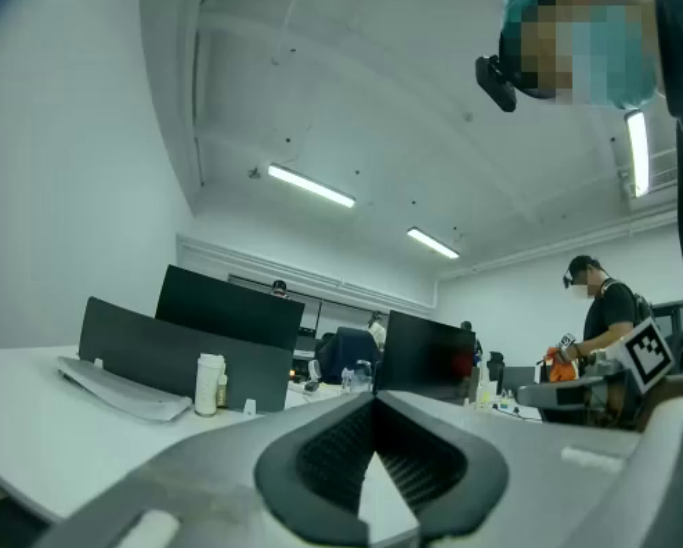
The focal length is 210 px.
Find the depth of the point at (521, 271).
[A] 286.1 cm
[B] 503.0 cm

[A]

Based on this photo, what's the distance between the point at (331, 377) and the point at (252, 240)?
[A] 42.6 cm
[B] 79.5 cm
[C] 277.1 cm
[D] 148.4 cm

[C]

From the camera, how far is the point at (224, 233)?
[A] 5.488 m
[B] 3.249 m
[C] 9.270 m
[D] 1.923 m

[B]

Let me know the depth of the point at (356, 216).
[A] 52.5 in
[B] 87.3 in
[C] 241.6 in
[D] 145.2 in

[D]

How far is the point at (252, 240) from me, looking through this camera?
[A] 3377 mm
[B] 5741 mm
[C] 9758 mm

[A]

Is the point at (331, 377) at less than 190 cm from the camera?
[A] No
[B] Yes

[B]

